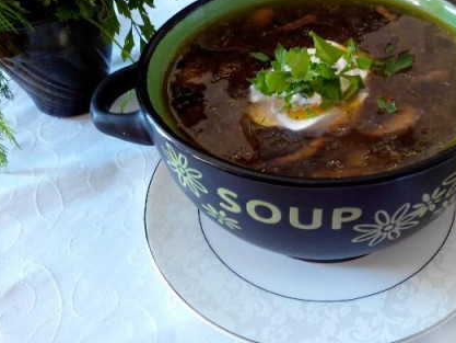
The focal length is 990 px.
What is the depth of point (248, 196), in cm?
35.6
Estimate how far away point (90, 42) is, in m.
0.483
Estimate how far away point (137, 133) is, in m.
0.387
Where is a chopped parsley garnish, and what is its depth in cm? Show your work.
Position in the image: (322, 71)
Opposite edges: (249, 80), (411, 64)
Span in the image = √((411 − 249)² + (80 − 64)²) = 163 px
Actual span ≈ 6.6 cm
Distance from the camera = focal length × actual span ÷ span in the image = 990 × 6.6 ÷ 163 = 40.1 cm
